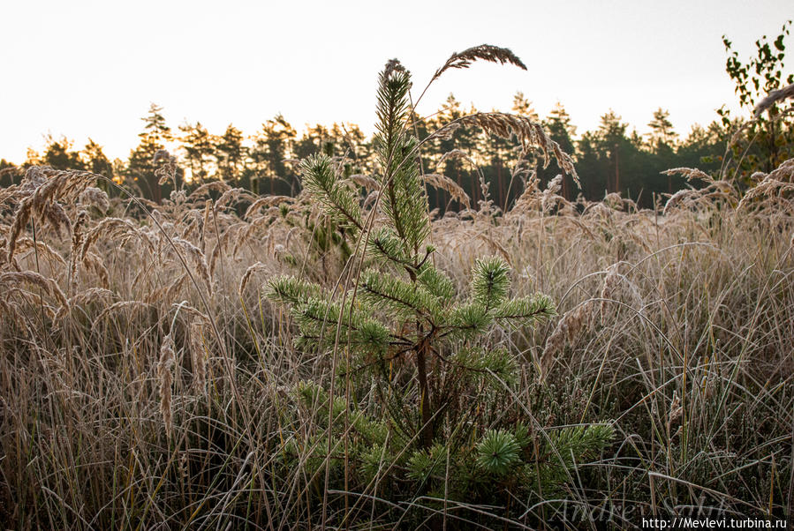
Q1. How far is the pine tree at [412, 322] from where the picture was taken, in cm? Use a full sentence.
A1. The range from the camera to the pine tree at [412, 322] is 98.8 cm.

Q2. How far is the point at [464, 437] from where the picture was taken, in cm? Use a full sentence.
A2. The range from the camera to the point at [464, 437] is 107.6 cm.

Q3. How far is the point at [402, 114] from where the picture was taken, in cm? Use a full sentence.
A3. The range from the camera to the point at [402, 114] is 93.4 cm.

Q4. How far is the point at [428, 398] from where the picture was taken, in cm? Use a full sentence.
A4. The range from the camera to the point at [428, 398] is 103.6 cm.

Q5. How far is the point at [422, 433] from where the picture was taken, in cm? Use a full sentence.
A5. The range from the camera to the point at [422, 433] is 103.4 cm.

